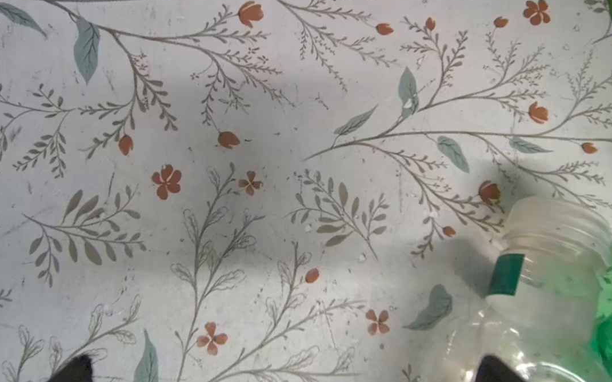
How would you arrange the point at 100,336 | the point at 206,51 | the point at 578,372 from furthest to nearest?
the point at 206,51, the point at 100,336, the point at 578,372

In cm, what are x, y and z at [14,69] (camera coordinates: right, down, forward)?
(-17.0, -6.6, 20.9)

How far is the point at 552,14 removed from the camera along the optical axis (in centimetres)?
23.4

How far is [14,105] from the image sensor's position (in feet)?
0.68

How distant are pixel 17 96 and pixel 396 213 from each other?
222mm

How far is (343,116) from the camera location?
0.711 feet

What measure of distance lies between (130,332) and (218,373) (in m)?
0.05

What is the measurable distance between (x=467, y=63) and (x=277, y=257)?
0.15 metres

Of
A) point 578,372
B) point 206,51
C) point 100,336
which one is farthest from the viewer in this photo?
point 206,51

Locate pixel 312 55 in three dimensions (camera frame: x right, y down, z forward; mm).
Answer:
(3, -74, 221)

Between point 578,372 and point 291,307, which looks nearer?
point 578,372

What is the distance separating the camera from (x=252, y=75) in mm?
217

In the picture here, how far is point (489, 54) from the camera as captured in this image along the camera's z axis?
228mm

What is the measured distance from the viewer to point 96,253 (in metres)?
0.20

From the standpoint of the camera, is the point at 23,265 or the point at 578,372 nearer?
the point at 578,372

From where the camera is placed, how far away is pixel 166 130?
20.9cm

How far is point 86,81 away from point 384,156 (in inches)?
6.88

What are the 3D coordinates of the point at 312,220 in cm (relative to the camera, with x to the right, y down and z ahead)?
(0.3, 1.4, 20.7)

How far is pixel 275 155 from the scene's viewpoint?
211mm

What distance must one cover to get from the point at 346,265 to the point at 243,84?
0.11 meters

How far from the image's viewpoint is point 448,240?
0.21 meters

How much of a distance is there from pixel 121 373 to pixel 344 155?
0.501 ft
